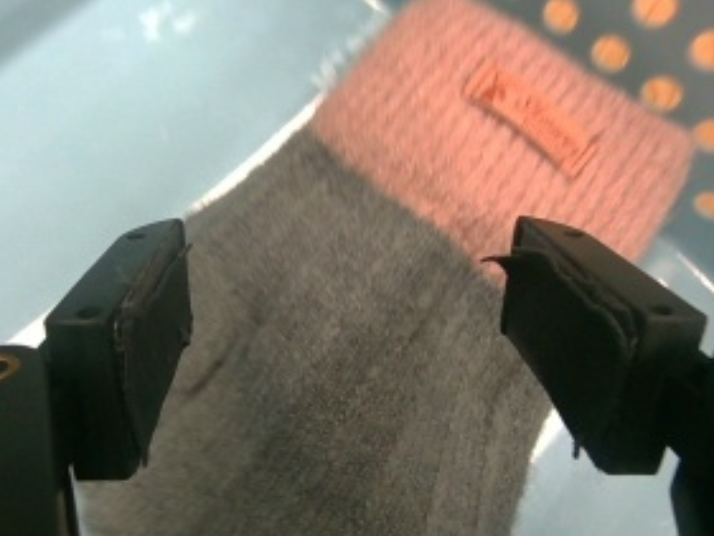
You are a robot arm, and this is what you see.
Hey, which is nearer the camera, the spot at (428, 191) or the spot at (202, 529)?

the spot at (202, 529)

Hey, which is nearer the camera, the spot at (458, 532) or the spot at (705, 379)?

the spot at (705, 379)

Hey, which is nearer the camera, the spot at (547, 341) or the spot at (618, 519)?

the spot at (547, 341)

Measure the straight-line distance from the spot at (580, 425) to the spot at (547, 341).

1.5 cm

